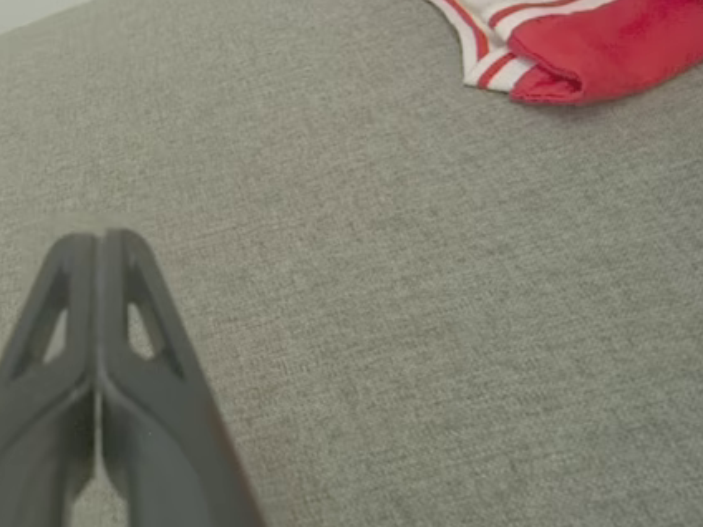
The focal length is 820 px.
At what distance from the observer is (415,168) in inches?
10.05

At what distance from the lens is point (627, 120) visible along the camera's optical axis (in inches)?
10.14

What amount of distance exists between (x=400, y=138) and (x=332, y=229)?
44 mm

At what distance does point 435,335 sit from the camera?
0.695ft

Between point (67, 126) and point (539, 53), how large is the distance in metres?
0.17

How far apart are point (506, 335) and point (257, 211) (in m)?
0.08

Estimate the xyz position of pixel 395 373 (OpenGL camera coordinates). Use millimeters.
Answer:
(9, -26, -205)

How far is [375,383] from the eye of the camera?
0.668ft

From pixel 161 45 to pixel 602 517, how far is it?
10.30 inches

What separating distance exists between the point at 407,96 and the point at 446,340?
0.10 metres

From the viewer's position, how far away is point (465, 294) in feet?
0.72

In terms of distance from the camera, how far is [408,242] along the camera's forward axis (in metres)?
0.23

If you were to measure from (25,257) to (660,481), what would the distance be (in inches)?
7.17

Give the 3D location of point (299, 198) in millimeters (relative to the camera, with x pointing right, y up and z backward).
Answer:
(-16, 20, -252)

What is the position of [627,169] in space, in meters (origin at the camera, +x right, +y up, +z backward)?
(0.071, 0.026, -0.244)

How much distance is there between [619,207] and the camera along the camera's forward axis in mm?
234

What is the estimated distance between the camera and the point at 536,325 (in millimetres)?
211

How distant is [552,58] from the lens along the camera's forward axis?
260mm
